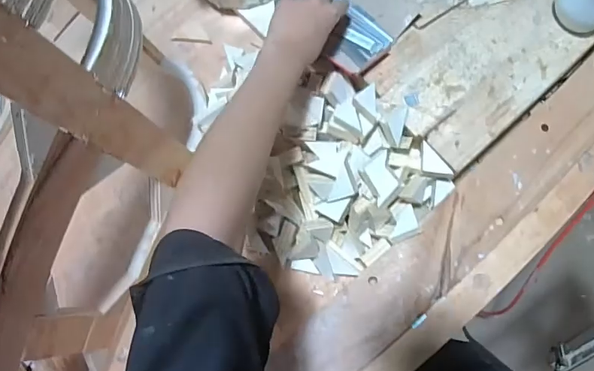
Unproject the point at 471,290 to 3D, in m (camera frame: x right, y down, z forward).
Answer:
(0.210, 0.126, 0.522)

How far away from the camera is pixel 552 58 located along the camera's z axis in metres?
0.500

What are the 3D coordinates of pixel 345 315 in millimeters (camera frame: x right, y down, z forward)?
(53, 145, 499)

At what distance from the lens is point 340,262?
53.1 centimetres

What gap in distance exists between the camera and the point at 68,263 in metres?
0.626

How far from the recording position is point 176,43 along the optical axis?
635mm

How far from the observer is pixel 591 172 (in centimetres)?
52.5

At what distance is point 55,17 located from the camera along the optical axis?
0.735 m

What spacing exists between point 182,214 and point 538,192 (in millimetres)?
410

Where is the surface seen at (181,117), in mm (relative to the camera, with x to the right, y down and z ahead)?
(-151, -90, 589)

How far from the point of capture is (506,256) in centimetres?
52.4

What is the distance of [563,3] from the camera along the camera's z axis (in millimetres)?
472

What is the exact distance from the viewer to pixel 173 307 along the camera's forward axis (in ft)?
0.804
